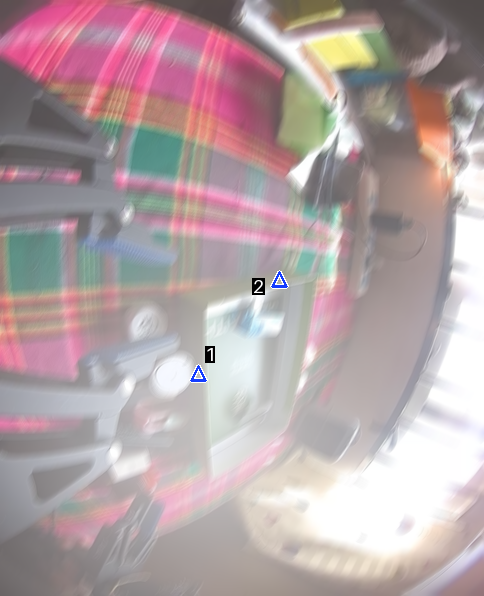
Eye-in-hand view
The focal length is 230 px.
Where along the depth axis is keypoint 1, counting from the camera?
roughly 16.9 centimetres

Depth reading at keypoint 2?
roughly 21.3 centimetres

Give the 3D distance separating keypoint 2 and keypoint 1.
roughly 11.1 centimetres

